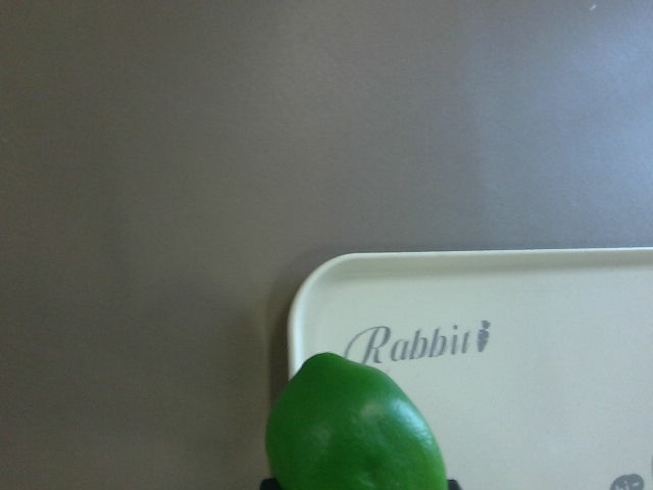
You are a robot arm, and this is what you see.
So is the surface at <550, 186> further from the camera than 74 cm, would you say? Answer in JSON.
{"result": false}

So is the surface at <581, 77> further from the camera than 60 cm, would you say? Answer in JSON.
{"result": false}

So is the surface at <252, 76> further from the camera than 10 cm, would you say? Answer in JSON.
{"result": true}

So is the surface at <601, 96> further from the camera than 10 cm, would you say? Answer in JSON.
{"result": true}

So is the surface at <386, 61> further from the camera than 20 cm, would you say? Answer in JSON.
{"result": true}

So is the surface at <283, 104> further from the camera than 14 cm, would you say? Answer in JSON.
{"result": true}

